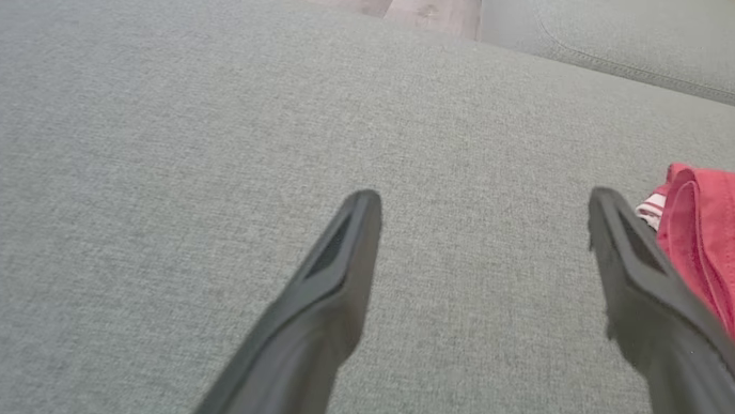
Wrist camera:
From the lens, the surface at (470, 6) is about 1652 millimetres away.
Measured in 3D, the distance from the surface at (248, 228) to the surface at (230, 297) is 34 millimetres.
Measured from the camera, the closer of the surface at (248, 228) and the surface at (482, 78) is the surface at (248, 228).
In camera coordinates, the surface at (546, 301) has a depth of 220 millimetres.
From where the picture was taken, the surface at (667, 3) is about 744 millimetres away.
